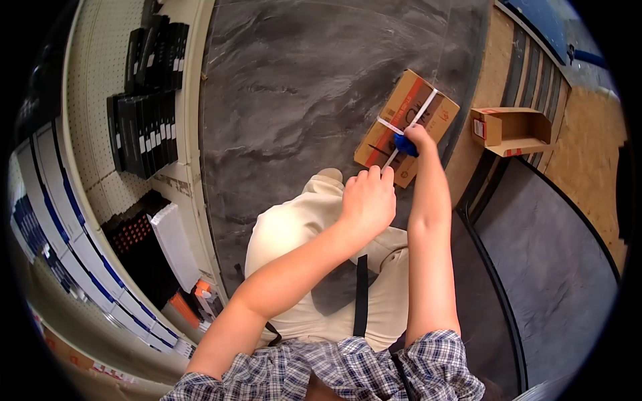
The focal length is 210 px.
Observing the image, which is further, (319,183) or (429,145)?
(319,183)

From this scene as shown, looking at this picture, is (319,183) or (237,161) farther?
(237,161)

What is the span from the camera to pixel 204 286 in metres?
1.14

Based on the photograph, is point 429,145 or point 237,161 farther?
point 237,161

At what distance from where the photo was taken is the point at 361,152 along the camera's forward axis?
2.060 ft

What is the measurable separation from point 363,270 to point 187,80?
2.770 feet

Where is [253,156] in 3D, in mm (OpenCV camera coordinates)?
(-258, -143, 752)

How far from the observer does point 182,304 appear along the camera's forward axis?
3.568 ft

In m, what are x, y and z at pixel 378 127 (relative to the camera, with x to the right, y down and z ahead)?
(0.173, -0.195, 0.569)

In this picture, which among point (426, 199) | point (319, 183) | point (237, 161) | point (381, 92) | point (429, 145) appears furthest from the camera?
point (237, 161)

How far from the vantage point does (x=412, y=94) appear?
0.50m

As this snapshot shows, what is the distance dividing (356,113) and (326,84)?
0.14m

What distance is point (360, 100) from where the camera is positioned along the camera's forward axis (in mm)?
600

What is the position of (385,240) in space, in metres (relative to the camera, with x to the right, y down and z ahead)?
(0.189, 0.138, 0.563)

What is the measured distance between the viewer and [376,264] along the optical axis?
0.56 m

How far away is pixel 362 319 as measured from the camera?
0.42 metres

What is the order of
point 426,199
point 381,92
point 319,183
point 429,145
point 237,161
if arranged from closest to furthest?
point 426,199
point 429,145
point 381,92
point 319,183
point 237,161

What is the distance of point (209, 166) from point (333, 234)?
0.77m

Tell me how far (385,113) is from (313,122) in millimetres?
237

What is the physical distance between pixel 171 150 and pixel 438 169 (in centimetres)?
86.3

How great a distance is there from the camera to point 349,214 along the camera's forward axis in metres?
0.29

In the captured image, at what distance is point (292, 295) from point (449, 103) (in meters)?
0.64

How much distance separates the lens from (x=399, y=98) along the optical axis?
0.52 meters
